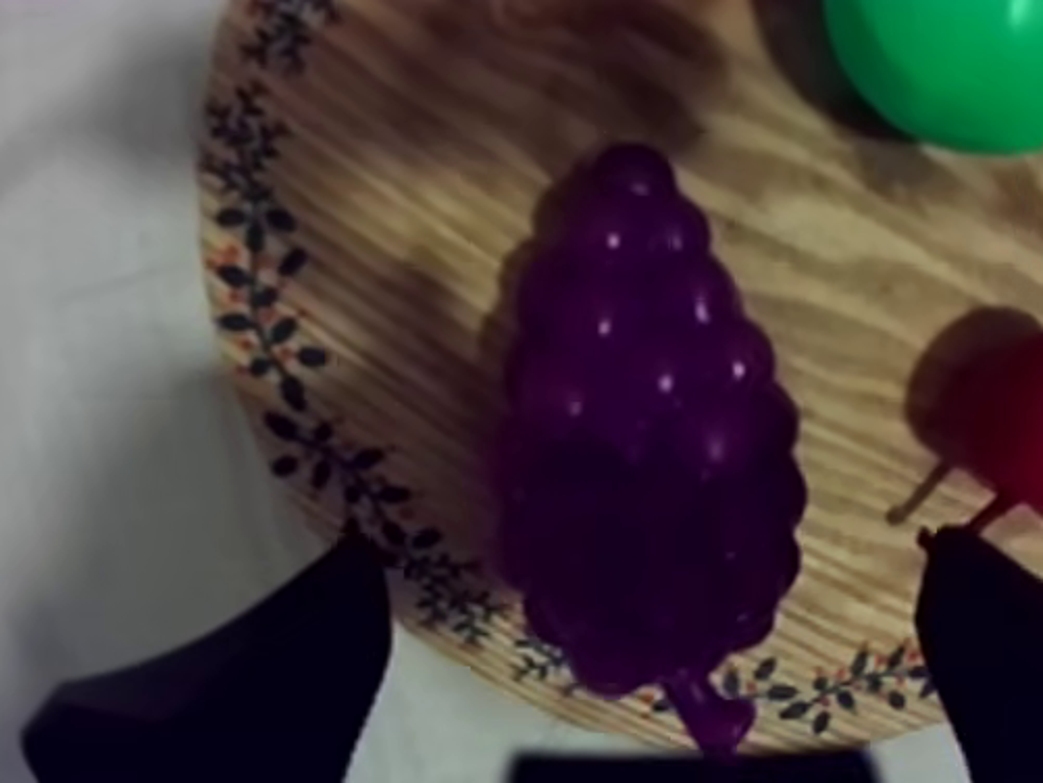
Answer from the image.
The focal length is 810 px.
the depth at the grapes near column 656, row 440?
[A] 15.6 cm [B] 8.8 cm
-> A
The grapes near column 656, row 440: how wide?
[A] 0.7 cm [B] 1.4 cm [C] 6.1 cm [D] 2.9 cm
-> C
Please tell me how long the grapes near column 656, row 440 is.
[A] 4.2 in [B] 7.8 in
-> A
